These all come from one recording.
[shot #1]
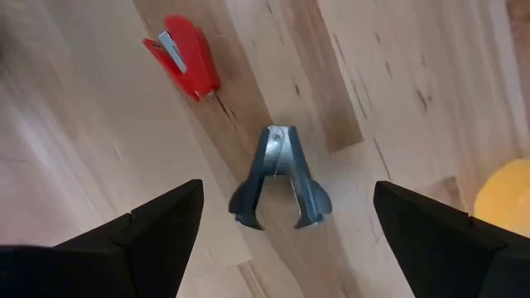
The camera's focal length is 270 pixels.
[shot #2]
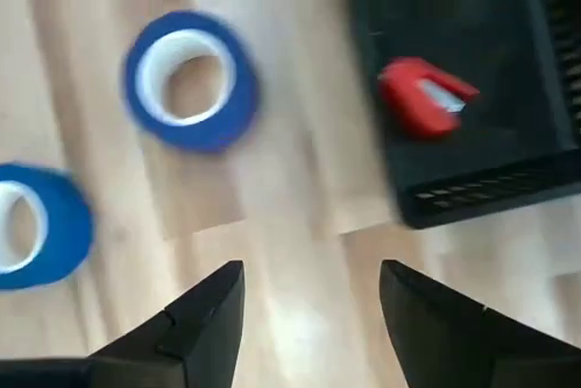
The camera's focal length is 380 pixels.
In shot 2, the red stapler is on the right.
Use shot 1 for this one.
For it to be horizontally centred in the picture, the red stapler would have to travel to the right.
